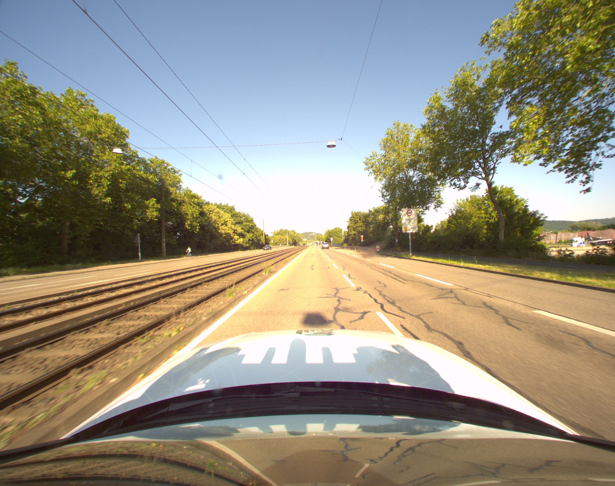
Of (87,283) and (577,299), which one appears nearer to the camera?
(577,299)

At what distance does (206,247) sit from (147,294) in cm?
4492

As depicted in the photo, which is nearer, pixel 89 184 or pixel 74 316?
pixel 74 316

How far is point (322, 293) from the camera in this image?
702cm

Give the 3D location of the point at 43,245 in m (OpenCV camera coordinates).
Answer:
(-25.81, 0.38, 22.16)

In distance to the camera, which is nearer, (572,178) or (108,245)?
(572,178)

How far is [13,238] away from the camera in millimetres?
22637

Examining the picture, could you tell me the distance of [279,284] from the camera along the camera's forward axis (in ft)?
28.6

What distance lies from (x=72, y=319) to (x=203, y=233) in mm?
44189

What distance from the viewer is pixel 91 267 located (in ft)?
74.3

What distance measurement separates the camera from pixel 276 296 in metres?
6.78

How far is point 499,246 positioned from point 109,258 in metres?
41.2

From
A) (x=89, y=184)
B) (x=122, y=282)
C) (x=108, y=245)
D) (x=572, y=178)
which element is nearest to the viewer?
(x=122, y=282)

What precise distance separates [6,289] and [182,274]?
22.7 feet

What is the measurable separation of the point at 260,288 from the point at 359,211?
200 ft

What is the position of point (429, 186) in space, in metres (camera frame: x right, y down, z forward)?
(13.20, -6.15, 25.84)

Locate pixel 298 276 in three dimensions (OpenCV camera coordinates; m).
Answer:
(-0.60, 1.60, 10.73)

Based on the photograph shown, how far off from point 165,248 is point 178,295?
116ft

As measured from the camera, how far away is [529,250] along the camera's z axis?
54.3 ft

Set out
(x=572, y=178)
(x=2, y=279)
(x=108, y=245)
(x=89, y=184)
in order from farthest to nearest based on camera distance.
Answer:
(x=108, y=245)
(x=89, y=184)
(x=2, y=279)
(x=572, y=178)

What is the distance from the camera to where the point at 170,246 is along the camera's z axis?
38473 mm

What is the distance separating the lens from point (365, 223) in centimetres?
6412

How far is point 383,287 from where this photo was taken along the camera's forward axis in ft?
25.6
